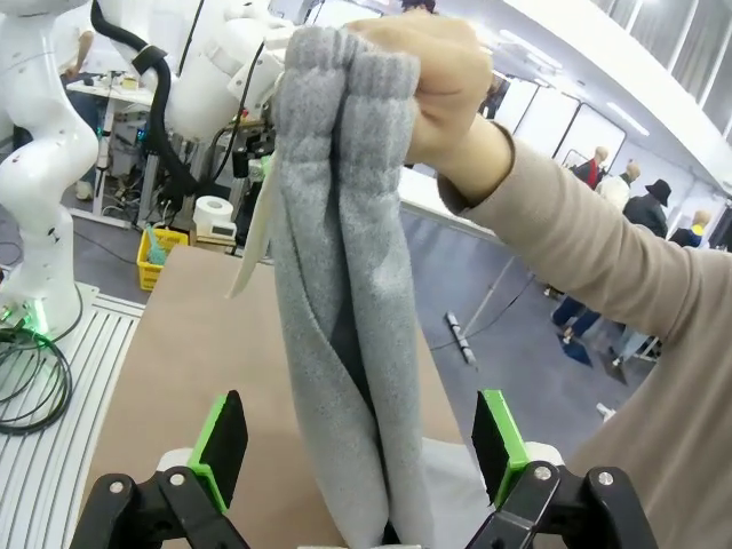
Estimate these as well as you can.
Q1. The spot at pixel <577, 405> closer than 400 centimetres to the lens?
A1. yes

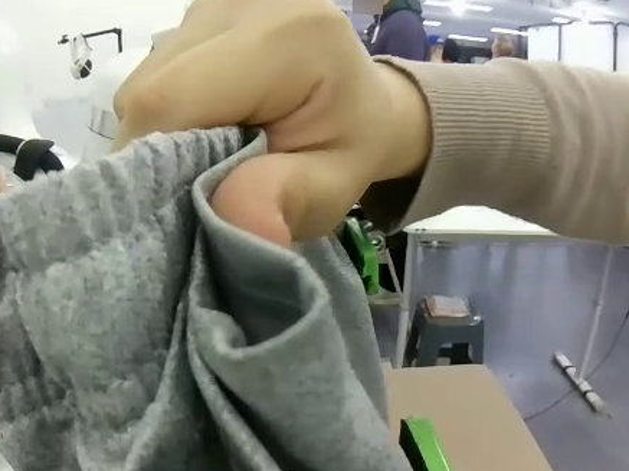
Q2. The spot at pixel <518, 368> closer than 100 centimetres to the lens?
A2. no

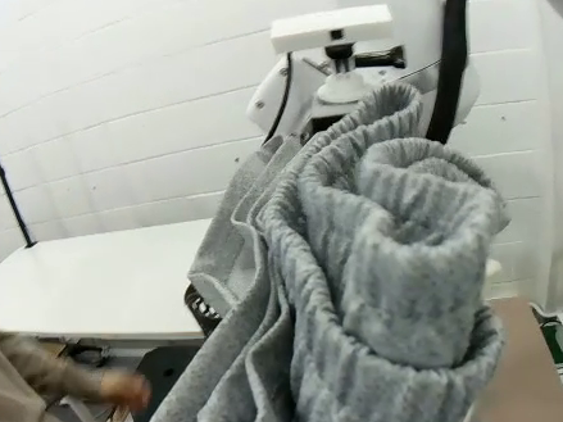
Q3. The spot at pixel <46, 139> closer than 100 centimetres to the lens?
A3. no

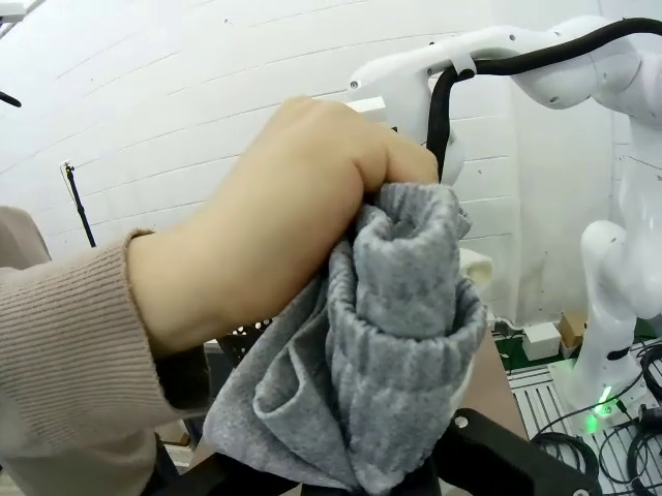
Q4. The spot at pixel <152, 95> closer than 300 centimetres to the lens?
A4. yes

